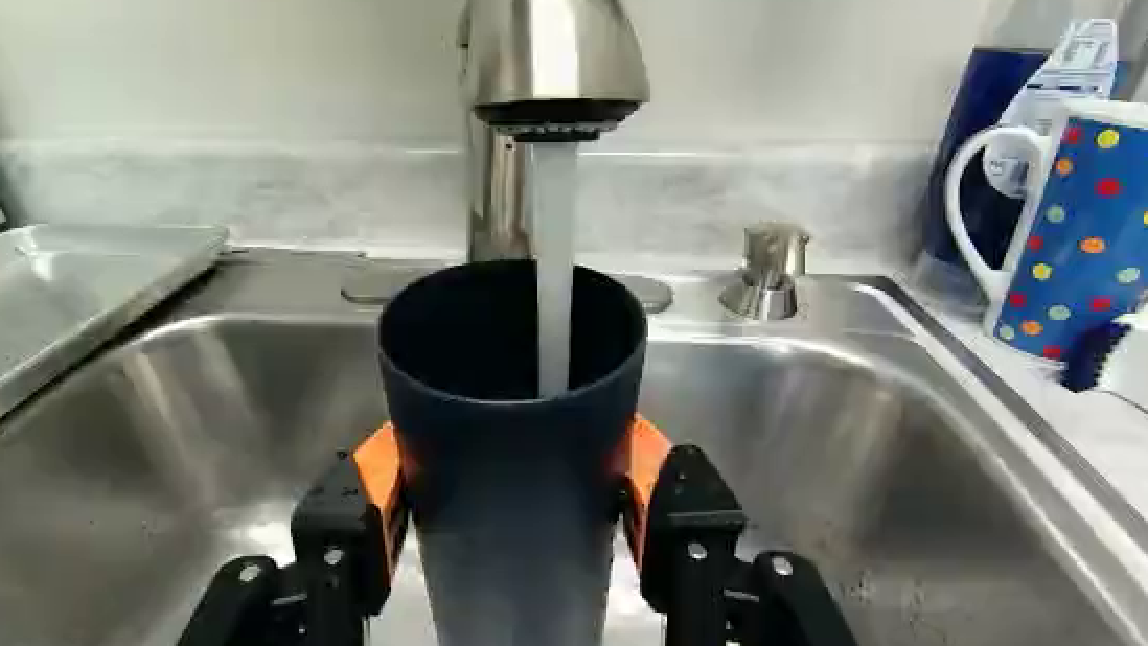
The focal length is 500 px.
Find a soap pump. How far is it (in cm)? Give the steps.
Position in the image: (768, 266)
Endpoints: (755, 318), (772, 222)
Span in pixels = √((772 - 755)² + (318 - 222)²) = 97 px
Physical span ≈ 6.8 cm
Distance from the camera = focal length · physical span / span in pixels = 500 · 6.8 / 97 = 35.1 cm
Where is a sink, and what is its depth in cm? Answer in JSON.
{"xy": [827, 511], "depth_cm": 35.2}
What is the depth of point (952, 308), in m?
0.367
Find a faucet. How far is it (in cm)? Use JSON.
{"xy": [555, 28], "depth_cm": 12.5}
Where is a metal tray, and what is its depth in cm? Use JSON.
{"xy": [13, 331], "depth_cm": 41.1}
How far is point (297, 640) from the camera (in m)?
0.115
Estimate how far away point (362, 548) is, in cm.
12.4
